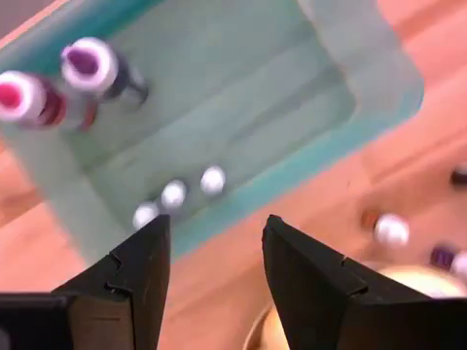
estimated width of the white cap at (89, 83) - 0.030 meters
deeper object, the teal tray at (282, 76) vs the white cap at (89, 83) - the teal tray
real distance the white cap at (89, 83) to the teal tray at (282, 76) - 0.162 meters
